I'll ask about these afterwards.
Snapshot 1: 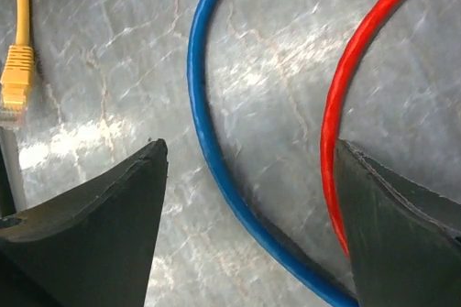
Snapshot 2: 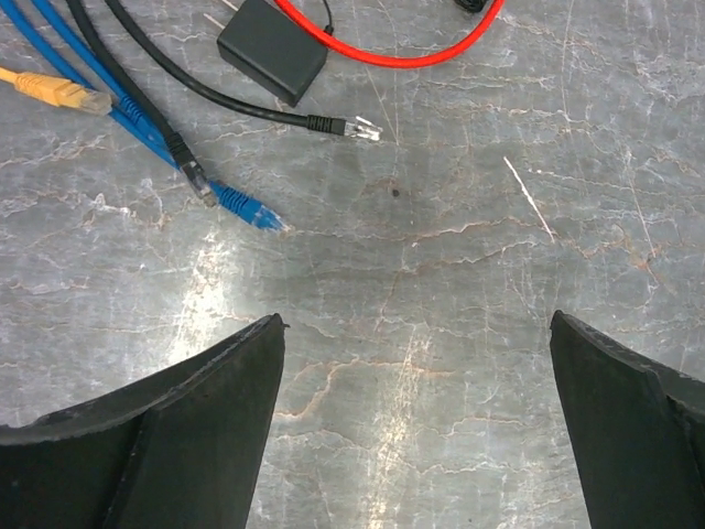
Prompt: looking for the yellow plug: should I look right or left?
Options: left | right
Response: left

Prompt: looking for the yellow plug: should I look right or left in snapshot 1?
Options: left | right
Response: left

